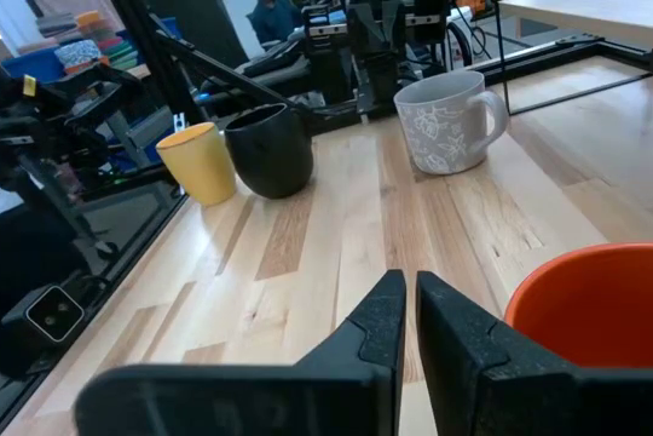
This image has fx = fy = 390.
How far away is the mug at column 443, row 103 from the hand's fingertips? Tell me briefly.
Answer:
It's 33.6 cm.
